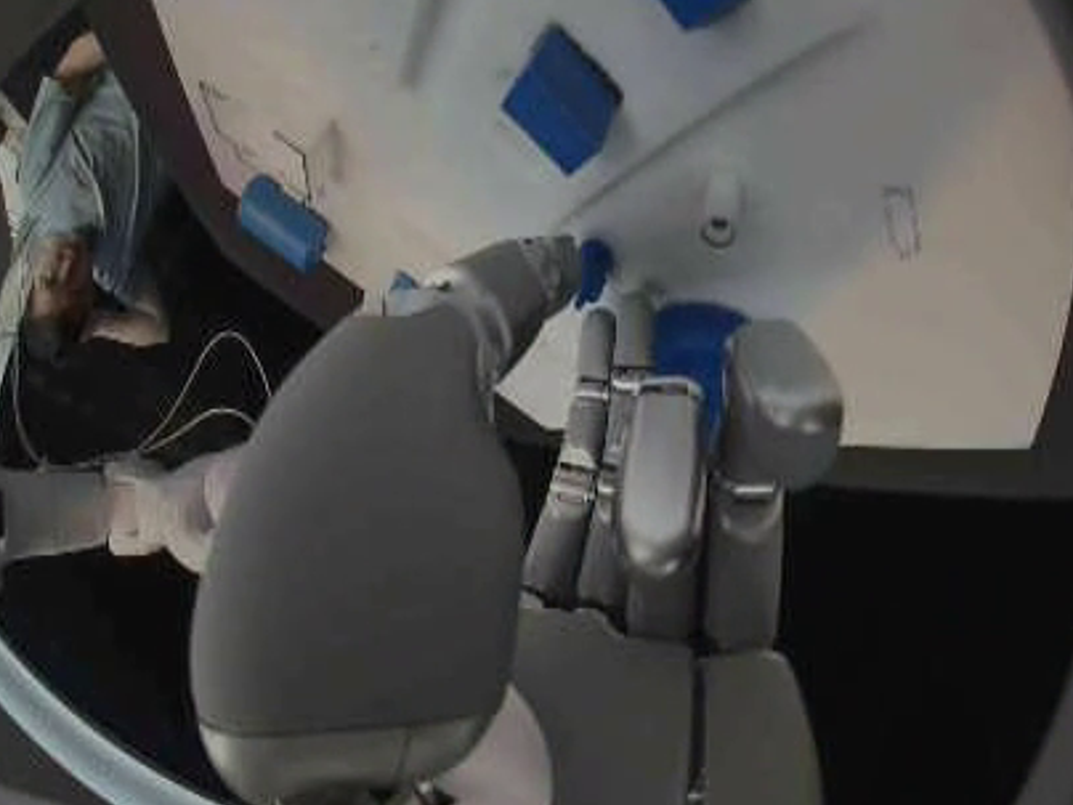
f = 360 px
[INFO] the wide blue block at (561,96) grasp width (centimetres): 2
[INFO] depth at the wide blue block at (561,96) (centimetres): 6
